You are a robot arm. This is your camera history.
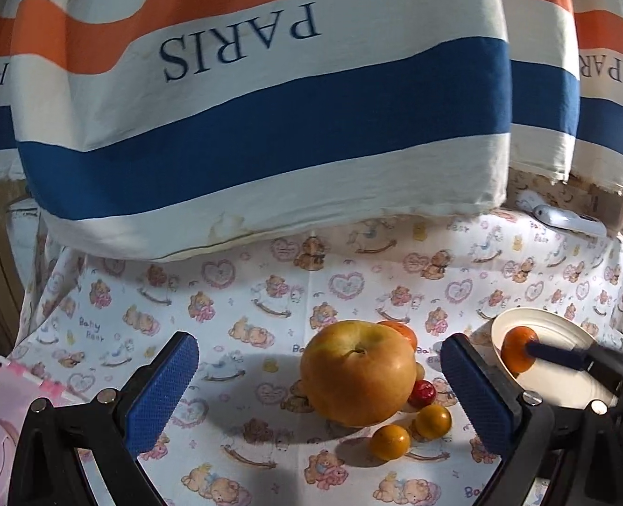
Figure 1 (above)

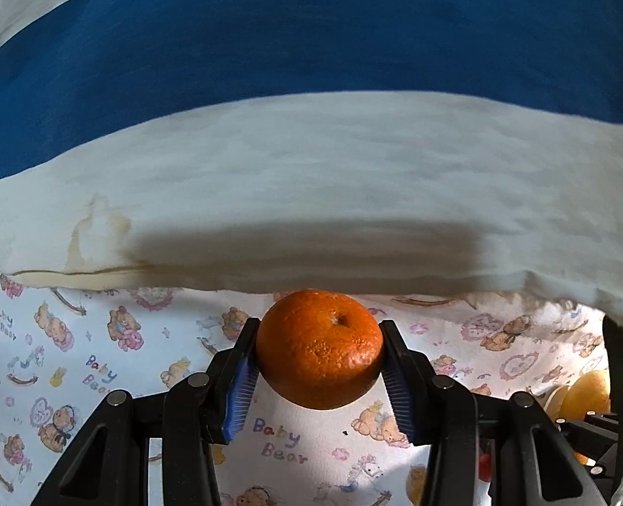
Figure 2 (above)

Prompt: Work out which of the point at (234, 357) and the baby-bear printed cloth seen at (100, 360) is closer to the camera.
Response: Looks like the point at (234, 357).

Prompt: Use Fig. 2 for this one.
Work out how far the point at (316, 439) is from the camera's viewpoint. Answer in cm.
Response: Somewhere near 15.2cm.

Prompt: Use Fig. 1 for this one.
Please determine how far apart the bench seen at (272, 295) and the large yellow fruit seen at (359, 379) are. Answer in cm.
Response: Just about 14.8cm.

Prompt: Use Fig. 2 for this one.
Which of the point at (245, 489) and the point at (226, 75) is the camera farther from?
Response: The more distant is the point at (245, 489).

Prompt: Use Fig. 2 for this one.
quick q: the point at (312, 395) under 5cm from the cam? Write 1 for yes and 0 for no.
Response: 0

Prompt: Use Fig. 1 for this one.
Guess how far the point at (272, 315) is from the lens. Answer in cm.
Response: The depth is 29.0cm.

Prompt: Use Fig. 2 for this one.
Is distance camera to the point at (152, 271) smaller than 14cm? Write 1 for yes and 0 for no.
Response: 1

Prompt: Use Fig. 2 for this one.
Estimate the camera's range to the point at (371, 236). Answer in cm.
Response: Somewhere near 6.0cm.

